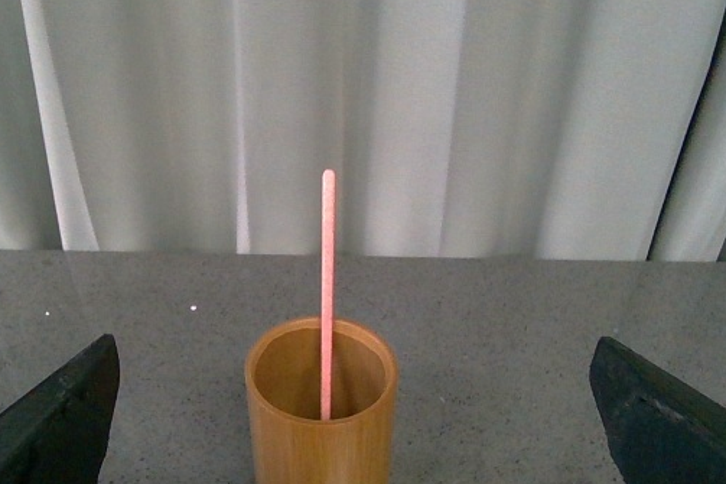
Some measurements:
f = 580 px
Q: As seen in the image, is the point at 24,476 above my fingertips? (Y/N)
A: N.
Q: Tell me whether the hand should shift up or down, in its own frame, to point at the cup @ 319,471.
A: Down.
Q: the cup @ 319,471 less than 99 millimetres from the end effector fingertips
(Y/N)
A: N.
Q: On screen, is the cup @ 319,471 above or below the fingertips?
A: Below.
